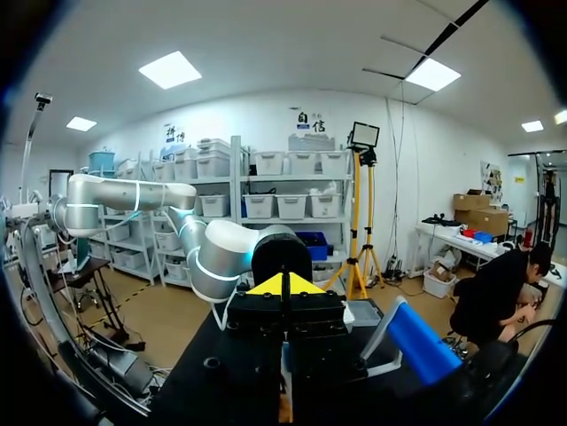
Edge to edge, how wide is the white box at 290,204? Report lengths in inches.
Around 9.7 in.
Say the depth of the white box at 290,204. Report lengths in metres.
Around 1.726 m.
